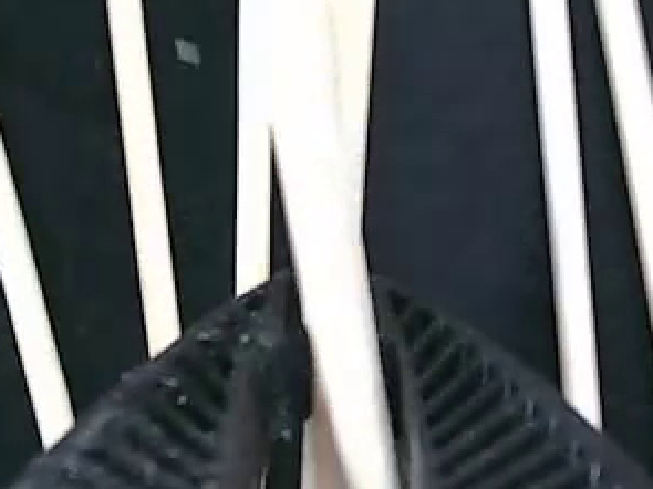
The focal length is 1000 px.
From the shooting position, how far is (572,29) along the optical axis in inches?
6.93

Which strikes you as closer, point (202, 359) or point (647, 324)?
point (202, 359)

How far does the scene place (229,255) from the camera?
177mm

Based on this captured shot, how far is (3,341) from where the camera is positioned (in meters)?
0.18

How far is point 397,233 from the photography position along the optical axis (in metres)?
0.18

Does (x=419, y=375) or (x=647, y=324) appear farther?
(x=647, y=324)

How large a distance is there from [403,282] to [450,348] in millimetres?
58

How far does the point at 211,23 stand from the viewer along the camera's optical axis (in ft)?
0.57

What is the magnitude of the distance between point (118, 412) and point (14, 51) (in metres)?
0.09

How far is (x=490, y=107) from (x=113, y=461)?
101mm

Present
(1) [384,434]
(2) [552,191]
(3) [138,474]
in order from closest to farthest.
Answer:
(3) [138,474] → (1) [384,434] → (2) [552,191]

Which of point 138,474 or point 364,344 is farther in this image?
point 364,344

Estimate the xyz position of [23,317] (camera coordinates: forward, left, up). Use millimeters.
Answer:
(177, 51, -12)

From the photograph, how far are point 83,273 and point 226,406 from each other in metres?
0.08

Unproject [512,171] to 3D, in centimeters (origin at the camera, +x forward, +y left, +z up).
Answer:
(17.7, -3.3, 1.3)

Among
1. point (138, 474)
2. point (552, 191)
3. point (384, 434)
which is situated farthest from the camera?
point (552, 191)

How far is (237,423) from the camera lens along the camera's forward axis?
10.7cm

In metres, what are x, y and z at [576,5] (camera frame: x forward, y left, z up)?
(0.176, -0.045, 0.043)

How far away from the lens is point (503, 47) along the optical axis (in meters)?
0.17

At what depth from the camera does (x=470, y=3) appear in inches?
6.87

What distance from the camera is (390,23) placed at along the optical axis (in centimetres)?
17.5

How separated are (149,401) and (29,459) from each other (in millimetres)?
80
